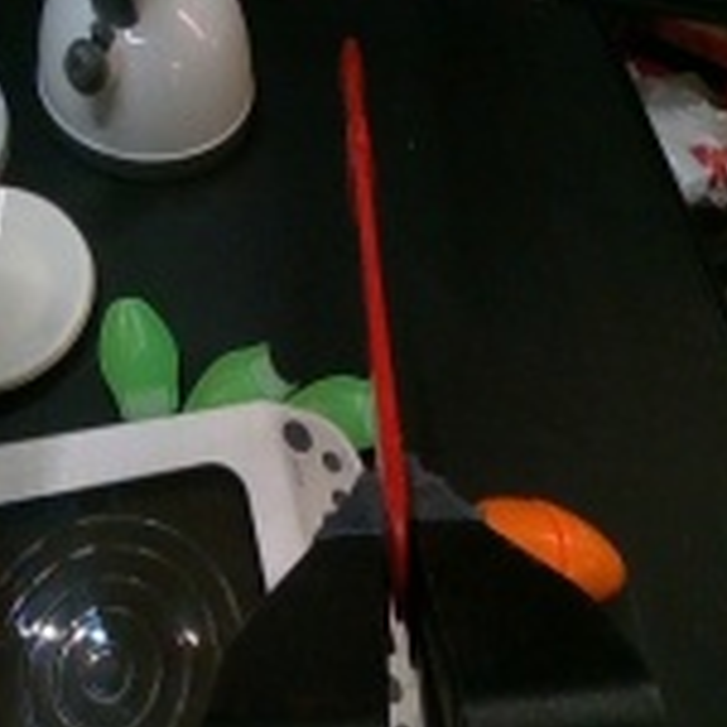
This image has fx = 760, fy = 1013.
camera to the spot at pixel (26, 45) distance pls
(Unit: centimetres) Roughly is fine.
It's roughly 45 cm from the lens.
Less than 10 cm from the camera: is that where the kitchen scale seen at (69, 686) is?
No
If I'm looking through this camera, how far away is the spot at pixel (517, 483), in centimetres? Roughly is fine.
The camera is 35 cm from the spot at pixel (517, 483).
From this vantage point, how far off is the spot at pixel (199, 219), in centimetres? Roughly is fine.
Its depth is about 40 cm.
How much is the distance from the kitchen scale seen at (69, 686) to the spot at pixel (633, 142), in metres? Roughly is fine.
The distance is about 0.43 m.
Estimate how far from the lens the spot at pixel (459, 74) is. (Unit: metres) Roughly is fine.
Maybe 0.51 m.
